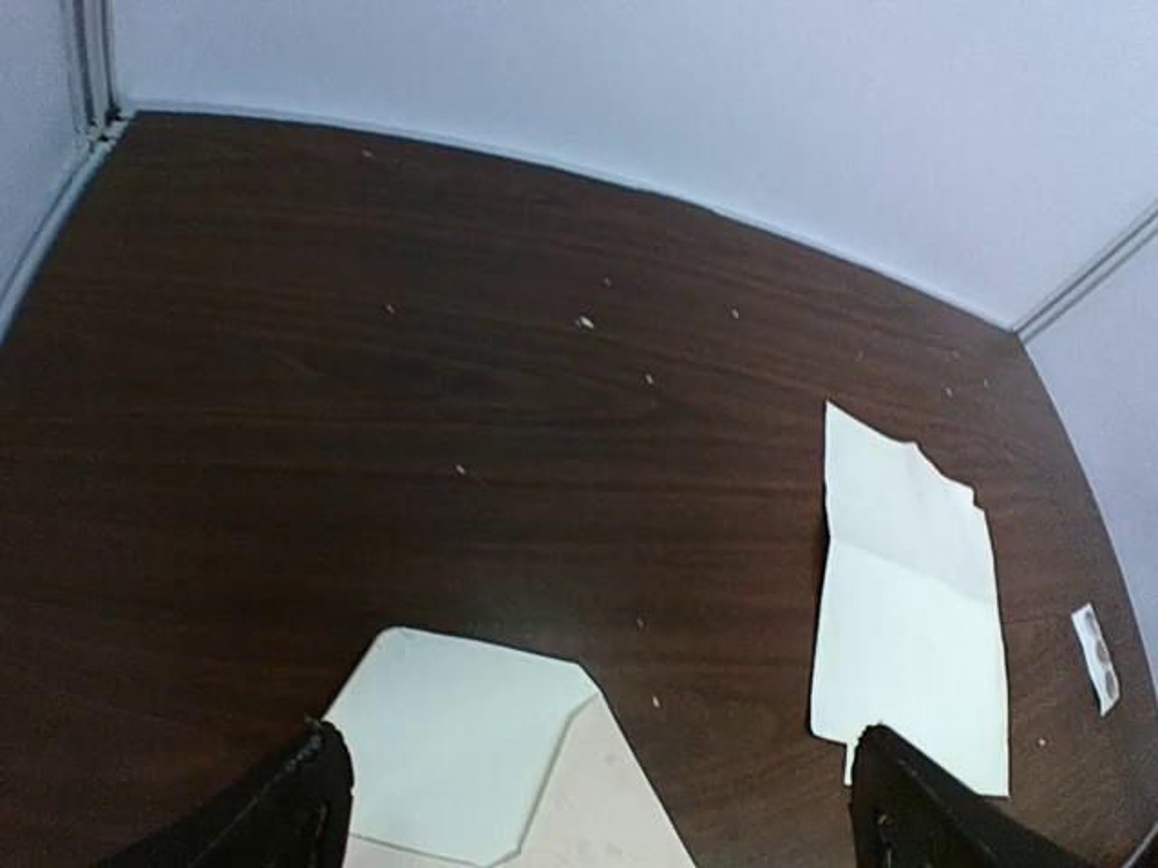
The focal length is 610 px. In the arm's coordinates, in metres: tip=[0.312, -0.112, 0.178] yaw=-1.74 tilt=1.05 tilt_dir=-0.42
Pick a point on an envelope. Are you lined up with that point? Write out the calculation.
Envelope: pixel (493, 754)
Going straight down, the gripper lands at: (440, 778)
Offset right in the image ≈ 0.022 m
Offset up in the image ≈ 0.013 m
Image right, in the arm's axes = (cos(yaw), sin(yaw)) = (cos(-1.74), sin(-1.74)) = (-0.168, -0.986)
Image up, in the arm's axes = (-sin(yaw), cos(yaw)) = (0.986, -0.168)
Move = offset right · image right + offset up · image up = 0.022 · (-0.168, -0.986) + 0.013 · (0.986, -0.168) = (0.009, -0.024) m
Target = tip + move = (0.312, -0.112) + (0.009, -0.024) = (0.321, -0.136) m
Length of the move = √(0.009² + (-0.024)²) = 0.026 m
Lined up (within 0.02 m)? 0.026 ≥ 0.02, so no
